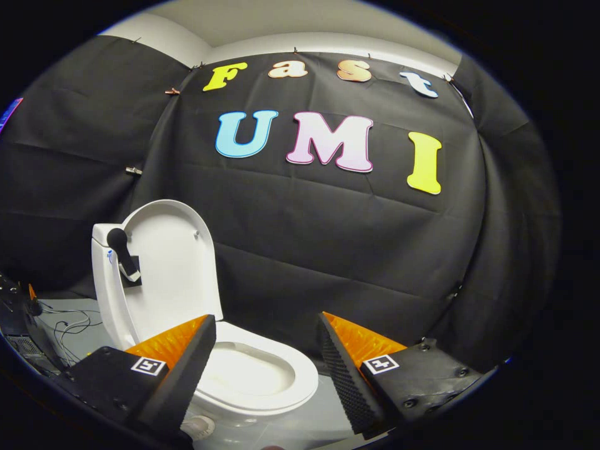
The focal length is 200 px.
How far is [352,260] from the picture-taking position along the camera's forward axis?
0.748m

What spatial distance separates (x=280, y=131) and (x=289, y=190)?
0.343 m

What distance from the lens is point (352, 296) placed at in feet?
2.404

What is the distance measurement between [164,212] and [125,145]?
91.3 centimetres

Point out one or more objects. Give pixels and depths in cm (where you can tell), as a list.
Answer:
- seat ring (300, 381)
- black handle (124, 254): 26.5 cm
- white toilet (244, 375)
- white tank (104, 275): 25.6 cm

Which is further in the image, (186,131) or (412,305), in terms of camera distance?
(186,131)

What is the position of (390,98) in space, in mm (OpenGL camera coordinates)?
(496, 736, -775)

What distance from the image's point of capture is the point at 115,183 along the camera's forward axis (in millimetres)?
785

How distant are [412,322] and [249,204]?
0.911 metres

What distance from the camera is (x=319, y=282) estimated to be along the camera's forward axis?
765 millimetres

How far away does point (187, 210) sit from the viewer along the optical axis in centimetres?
46.2

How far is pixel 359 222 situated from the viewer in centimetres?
75.8

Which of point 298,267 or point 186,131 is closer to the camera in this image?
point 298,267

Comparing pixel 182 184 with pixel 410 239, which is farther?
pixel 182 184

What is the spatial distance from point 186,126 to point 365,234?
1.226 metres

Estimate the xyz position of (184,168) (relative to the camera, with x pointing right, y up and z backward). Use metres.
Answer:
(-0.617, 0.367, -0.955)

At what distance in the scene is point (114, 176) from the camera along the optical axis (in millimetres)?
768

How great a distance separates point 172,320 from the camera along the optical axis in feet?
1.402
